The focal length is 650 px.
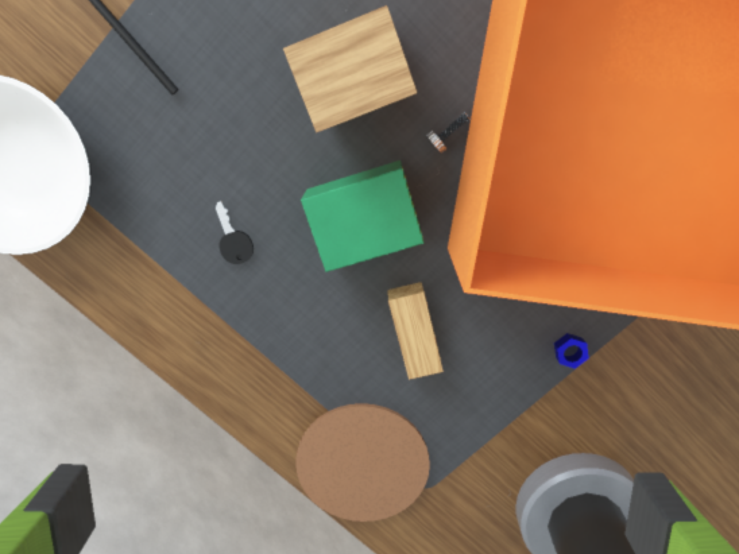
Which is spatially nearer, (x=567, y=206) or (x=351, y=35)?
(x=351, y=35)

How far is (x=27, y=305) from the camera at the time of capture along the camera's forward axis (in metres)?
0.919

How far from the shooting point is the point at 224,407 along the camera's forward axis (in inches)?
18.08

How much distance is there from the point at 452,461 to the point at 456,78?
0.264 meters

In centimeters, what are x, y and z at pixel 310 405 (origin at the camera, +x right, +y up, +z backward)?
(-4.2, -9.1, -45.8)

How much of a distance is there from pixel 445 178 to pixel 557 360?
14.5 cm

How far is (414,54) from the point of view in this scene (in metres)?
0.384

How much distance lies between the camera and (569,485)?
449 millimetres

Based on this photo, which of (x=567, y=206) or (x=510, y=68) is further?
(x=567, y=206)

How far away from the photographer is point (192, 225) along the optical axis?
41.8cm

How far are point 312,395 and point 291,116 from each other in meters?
0.190

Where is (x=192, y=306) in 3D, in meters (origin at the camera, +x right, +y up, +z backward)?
(-0.120, -0.020, -0.436)

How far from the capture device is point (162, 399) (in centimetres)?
99.3

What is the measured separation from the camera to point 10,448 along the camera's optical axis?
0.722 m

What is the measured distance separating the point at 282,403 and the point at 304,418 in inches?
0.75

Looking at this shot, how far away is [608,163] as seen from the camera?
39.9 centimetres

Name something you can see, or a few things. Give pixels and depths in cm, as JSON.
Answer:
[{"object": "nut", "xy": [575, 357], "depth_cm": 43.6}, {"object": "bin", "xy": [664, 124], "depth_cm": 39.1}, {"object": "bolt", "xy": [447, 132], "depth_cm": 38.9}, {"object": "key", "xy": [233, 240], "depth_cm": 41.7}, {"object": "coaster", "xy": [363, 463], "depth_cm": 46.5}, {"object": "block", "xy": [362, 216], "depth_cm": 37.7}]
